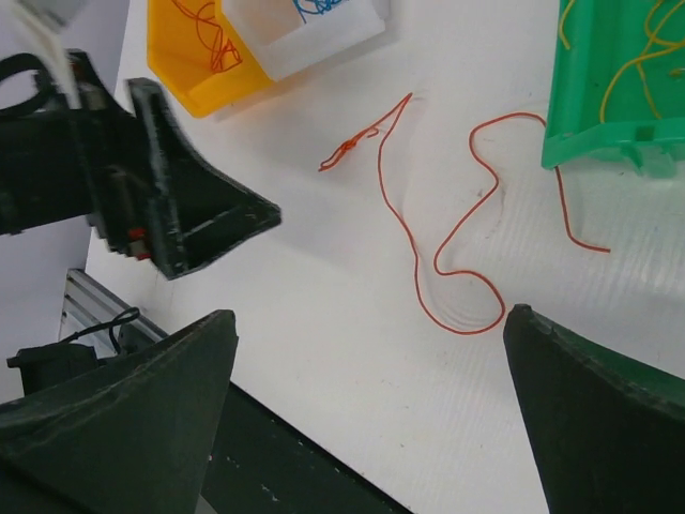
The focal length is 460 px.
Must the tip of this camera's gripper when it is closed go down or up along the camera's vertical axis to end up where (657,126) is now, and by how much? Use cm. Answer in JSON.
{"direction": "up", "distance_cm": 7.1}

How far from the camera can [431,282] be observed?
0.327m

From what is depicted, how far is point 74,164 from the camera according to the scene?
0.241m

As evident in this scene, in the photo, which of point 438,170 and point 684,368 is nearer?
point 684,368

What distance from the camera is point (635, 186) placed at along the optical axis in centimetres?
24.5

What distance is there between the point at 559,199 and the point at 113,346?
0.571 meters

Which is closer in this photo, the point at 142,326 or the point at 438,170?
the point at 438,170

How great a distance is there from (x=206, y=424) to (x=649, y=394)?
0.102 meters

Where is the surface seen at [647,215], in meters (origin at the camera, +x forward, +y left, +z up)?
(0.240, -0.167, 0.023)

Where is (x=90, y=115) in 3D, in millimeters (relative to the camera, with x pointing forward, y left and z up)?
(228, 120, 68)

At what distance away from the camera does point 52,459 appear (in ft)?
0.219

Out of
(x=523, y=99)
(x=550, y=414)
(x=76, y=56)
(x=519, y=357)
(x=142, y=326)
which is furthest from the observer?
(x=142, y=326)

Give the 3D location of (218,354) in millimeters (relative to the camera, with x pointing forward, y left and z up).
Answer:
(133, 35, -28)

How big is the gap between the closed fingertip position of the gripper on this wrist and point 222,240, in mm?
152

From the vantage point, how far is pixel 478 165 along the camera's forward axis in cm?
30.8

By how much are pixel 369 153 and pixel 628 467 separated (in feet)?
1.050

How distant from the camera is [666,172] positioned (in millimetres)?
219

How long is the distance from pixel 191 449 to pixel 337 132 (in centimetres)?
32.2

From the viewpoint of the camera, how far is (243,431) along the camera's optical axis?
18.01 inches

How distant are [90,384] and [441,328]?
26.1cm

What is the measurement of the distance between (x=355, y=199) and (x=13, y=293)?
24.53 inches

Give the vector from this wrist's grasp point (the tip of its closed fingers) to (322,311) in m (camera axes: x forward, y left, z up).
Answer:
(0.247, 0.025, -0.027)

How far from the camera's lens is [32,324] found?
760mm

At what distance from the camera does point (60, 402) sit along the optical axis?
0.259 feet

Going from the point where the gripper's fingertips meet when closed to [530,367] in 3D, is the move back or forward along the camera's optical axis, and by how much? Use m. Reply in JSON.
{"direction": "back", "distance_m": 0.027}

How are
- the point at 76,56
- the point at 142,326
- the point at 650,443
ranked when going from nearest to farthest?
the point at 650,443, the point at 76,56, the point at 142,326

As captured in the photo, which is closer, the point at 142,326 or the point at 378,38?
the point at 378,38
